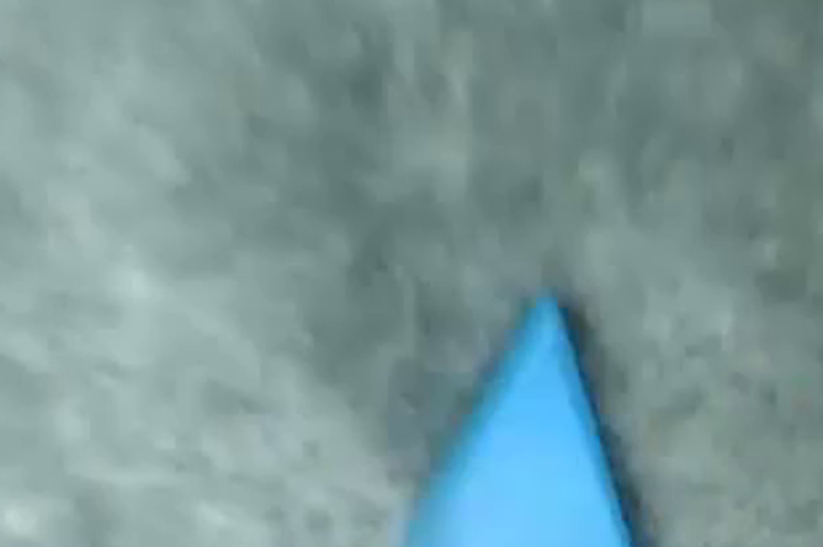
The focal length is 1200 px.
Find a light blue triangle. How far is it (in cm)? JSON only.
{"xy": [519, 532], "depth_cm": 13.5}
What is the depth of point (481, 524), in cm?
13.4
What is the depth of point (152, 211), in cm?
12.1
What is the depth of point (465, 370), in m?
0.132
